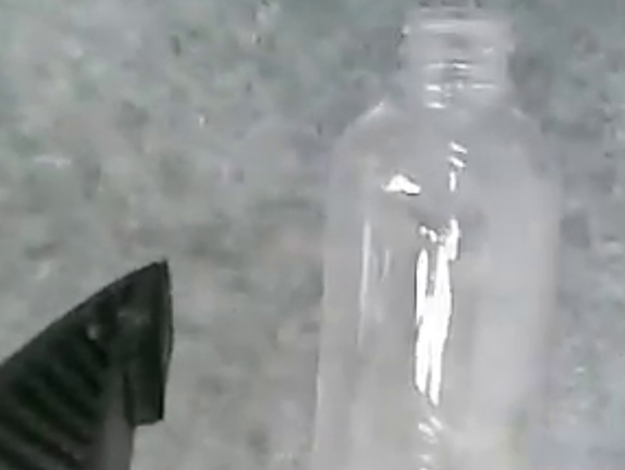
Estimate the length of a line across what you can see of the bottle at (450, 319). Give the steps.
True size ≈ 4.9 cm
Edges: (324, 310), (549, 327)
Size in pixels = sqrt((549 - 324)^2 + (327 - 310)^2) = 226 px
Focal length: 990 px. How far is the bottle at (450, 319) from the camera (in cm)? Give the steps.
Depth = focal length * true size / size in pixels = 990 * 4.9 / 226 = 21.5 cm
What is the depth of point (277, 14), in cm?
18.5
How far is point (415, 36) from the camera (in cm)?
19.0
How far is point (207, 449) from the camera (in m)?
0.21
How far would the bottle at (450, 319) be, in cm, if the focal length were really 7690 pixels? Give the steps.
Depth = focal length * true size / size in pixels = 7690 * 4.9 / 226 = 166.7 cm
